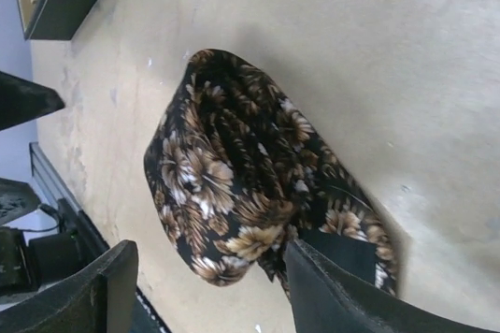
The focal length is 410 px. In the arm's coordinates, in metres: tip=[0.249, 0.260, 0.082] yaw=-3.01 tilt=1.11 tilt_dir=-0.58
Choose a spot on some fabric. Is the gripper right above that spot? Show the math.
Fabric: pixel (250, 183)
Where the gripper would land: (275, 231)
Error right in the image ~ -0.003 m
Error up in the image ~ 0.021 m
Image right, in the arm's axes = (cos(yaw), sin(yaw)) = (cos(-3.01), sin(-3.01)) = (-0.991, -0.131)
Image up, in the arm's axes = (-sin(yaw), cos(yaw)) = (0.131, -0.991)
Move = error right * image right + error up * image up = -0.003 * (-0.991, -0.131) + 0.021 * (0.131, -0.991) = (0.006, -0.020) m
New position = tip + move = (0.249, 0.260) + (0.006, -0.020) = (0.255, 0.240) m
Length of the move = sqrt(0.006**2 + (-0.020)**2) = 0.021 m
Lined up (within 0.02 m)? 0.021 >= 0.02, so no
